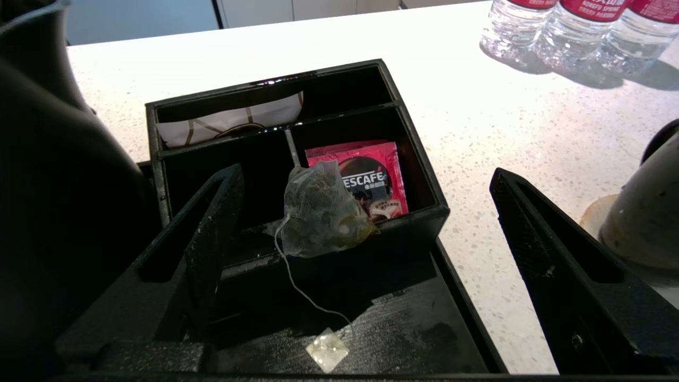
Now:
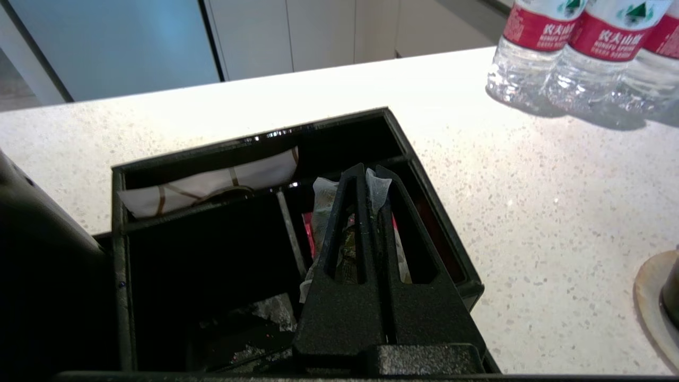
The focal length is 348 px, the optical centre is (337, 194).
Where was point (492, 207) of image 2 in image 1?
[471, 153]
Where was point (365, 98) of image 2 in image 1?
[364, 49]
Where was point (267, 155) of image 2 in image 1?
[277, 97]
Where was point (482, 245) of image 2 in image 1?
[458, 185]
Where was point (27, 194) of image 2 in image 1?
[94, 120]
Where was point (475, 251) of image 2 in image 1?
[451, 190]
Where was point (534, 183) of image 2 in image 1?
[512, 134]
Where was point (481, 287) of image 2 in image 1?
[448, 211]
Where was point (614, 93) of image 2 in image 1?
[599, 52]
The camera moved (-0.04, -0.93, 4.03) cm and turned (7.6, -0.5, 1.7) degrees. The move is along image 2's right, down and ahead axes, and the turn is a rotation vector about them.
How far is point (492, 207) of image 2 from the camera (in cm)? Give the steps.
Match in image 1: (471, 153)
Lens distortion: small
Without the rotation = (471, 153) rotated by (-7.6, 0.5, -1.7) degrees = (473, 195)
Parallax in x = 473 - 492 = -19 px
Pixels from centre = 473 - 337 = 136 px
Depth = (focal length * move right - pixels from centre * move ahead) / parallax = (348 * (-0.04) - 136 * 4.03) / (-19) = (-13.92 - 548.08) / (-19) = -562 / (-19) = 29.6 cm
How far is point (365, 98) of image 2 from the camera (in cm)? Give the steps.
Match in image 1: (364, 49)
Lens distortion: small
Without the rotation = (364, 49) rotated by (-7.6, 0.5, -1.7) degrees = (362, 100)
Parallax in x = 362 - 365 = -3 px, too small to triangulate
Estimated depth: about 39.4 cm
